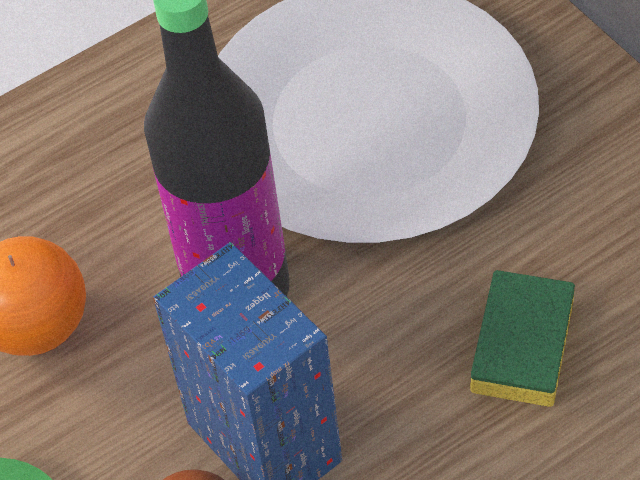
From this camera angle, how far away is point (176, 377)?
1081mm

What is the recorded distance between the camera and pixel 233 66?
4.245ft

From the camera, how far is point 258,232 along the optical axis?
1.098 metres

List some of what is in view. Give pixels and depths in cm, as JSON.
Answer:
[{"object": "box", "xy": [250, 370], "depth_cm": 97.1}, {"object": "bottle", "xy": [211, 150], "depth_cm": 101.8}]

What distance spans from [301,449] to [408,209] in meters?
0.232

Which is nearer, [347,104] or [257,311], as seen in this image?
[257,311]

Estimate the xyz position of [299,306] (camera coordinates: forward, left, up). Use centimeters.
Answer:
(118.4, 1.5, -4.7)

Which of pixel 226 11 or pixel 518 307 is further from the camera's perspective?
pixel 226 11

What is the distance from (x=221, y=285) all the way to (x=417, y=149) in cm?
29.5

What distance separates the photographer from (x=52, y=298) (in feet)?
3.692

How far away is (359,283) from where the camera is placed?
119.1 centimetres

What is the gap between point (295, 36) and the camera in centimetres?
131.5

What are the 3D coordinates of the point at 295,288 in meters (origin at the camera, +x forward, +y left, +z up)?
(1.193, 0.017, -0.035)

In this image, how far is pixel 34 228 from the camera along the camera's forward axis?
1.240 metres

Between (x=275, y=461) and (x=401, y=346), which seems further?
(x=401, y=346)

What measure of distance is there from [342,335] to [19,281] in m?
0.225

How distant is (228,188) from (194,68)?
0.094 meters

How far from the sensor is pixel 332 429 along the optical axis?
1.068 m
